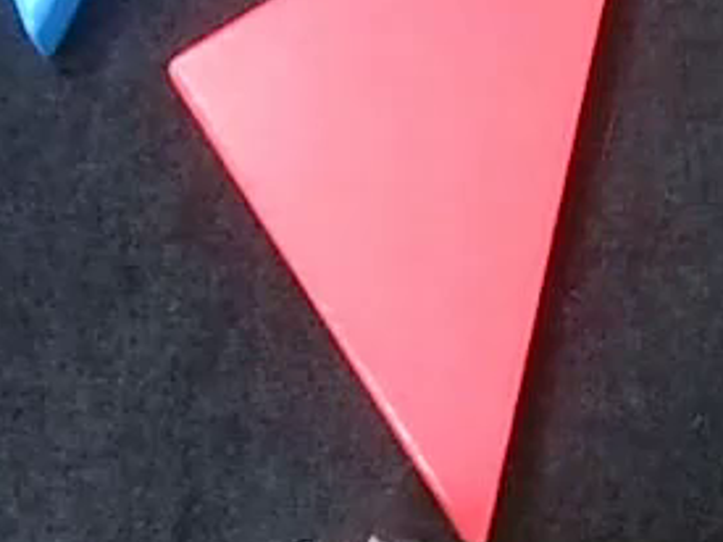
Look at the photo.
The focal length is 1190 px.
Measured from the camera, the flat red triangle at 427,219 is 14.2 centimetres away.
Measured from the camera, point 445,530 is 13.9 centimetres away.
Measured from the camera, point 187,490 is 14.2 centimetres away.
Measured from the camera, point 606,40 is 15.0 centimetres away.
